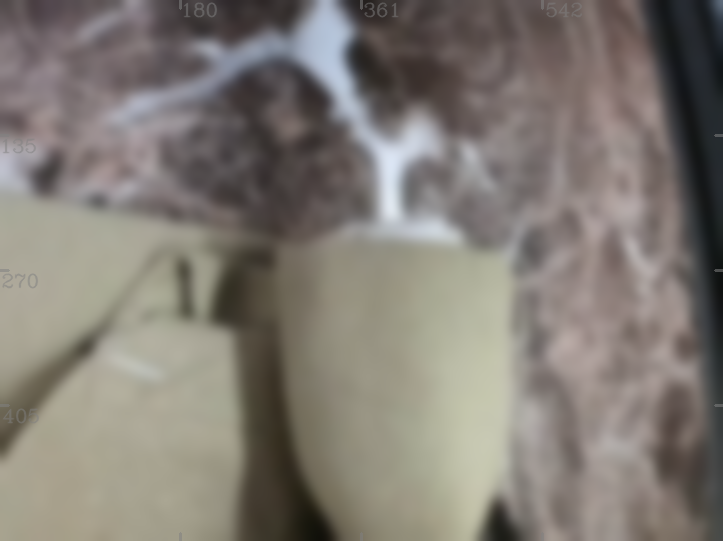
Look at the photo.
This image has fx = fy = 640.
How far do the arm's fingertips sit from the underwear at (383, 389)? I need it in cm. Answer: 3.6 centimetres
